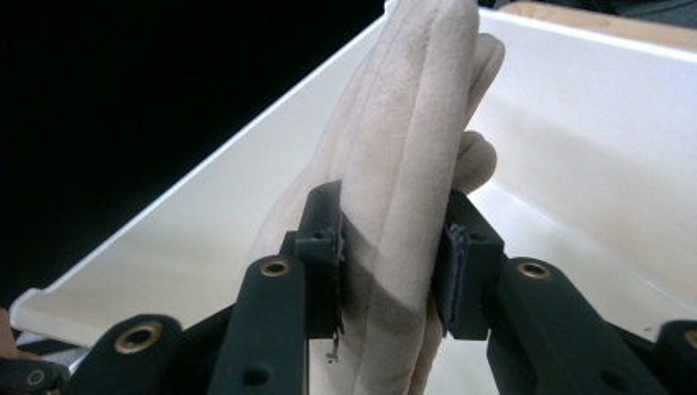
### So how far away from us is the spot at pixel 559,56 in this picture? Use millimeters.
Around 153 mm

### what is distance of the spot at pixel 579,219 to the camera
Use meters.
Around 0.223 m

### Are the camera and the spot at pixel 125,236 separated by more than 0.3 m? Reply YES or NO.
NO

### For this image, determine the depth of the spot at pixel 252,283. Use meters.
Around 0.065 m

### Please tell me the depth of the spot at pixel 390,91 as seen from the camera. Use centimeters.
Around 8.1 cm

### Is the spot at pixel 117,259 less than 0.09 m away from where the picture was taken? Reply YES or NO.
NO

